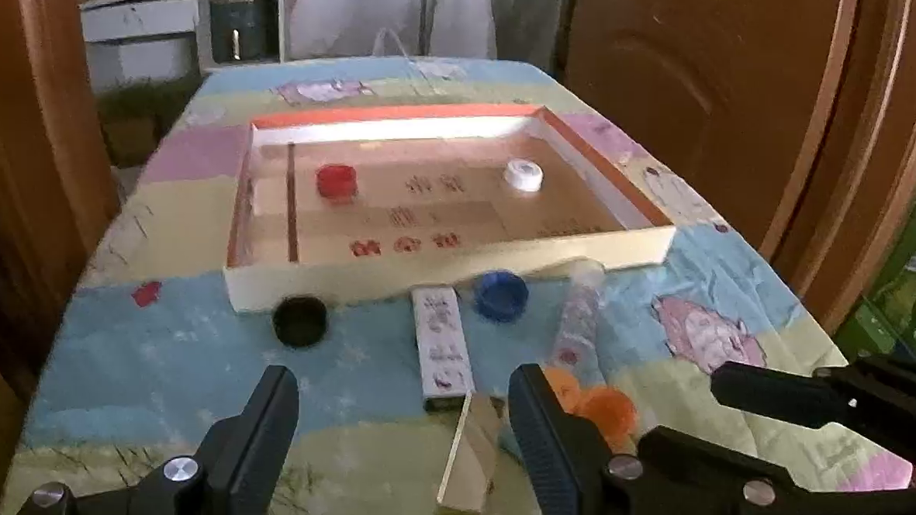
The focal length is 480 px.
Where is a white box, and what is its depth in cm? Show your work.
Pixel: (441, 351)
Endpoints: (417, 346), (466, 340)
Span in pixels = sqrt((466 - 417)**2 + (346 - 340)**2) = 49 px
True span ~ 2.6 cm
Distance = focal length * true span / span in pixels = 480 * 2.6 / 49 = 25.5 cm
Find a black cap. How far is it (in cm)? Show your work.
Pixel: (300, 320)
Endpoints: (271, 322), (327, 322)
Span in pixels = 327 - 271 = 56 px
True span ~ 3.0 cm
Distance = focal length * true span / span in pixels = 480 * 3.0 / 56 = 25.7 cm
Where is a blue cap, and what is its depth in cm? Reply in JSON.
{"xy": [499, 295], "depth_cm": 27.6}
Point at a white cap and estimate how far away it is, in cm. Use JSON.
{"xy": [523, 174], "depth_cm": 37.4}
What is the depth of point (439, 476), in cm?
19.2
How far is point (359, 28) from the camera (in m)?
2.037
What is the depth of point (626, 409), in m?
0.207
